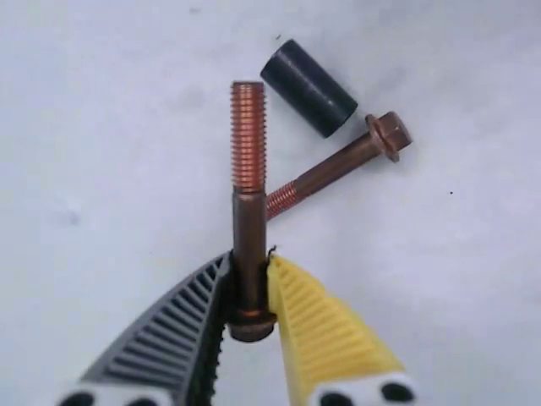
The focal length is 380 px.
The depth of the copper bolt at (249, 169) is 111 mm.
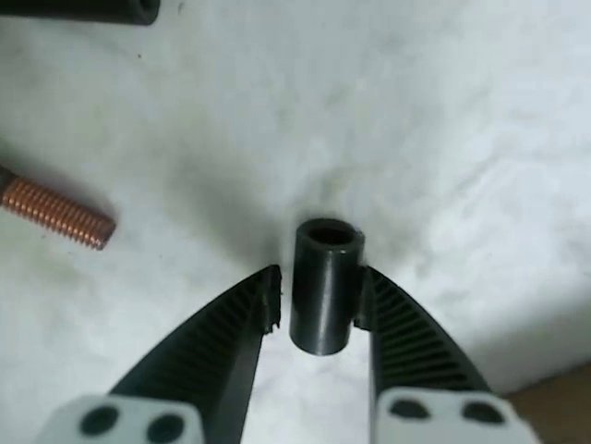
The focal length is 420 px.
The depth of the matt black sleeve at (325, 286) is 108 mm.
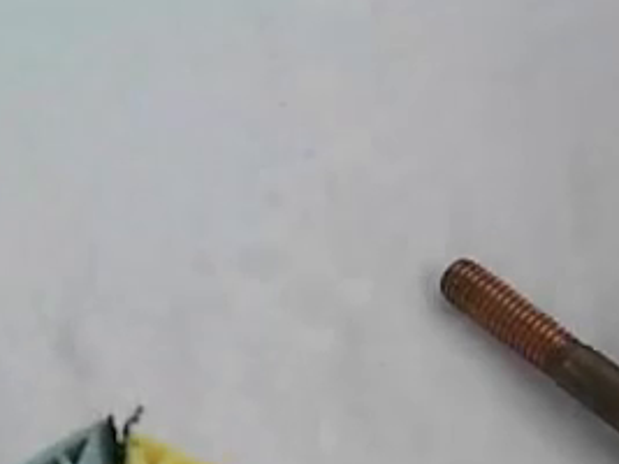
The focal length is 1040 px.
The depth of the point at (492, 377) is 206 mm.
